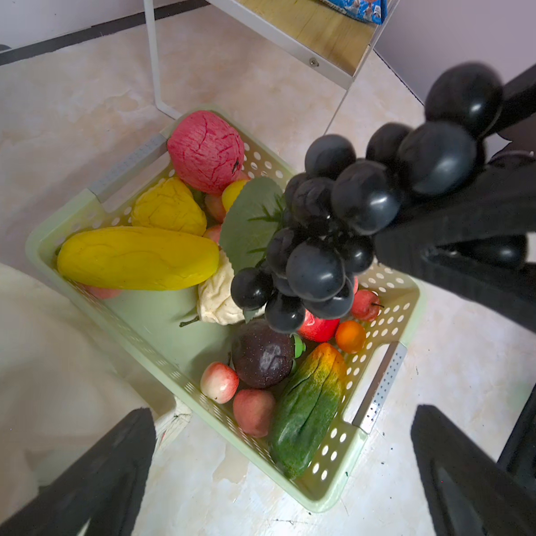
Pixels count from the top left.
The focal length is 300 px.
Prompt: Compute the distance along the gripper's forward axis from the finger tips to the pale-green basket at (x=140, y=317). Answer in metres. Roughly is fine. Just the number.
Response: 0.18

Prompt: Is the pale-green basket at (x=140, y=317) sitting left or right of the fingertips?
Response: left

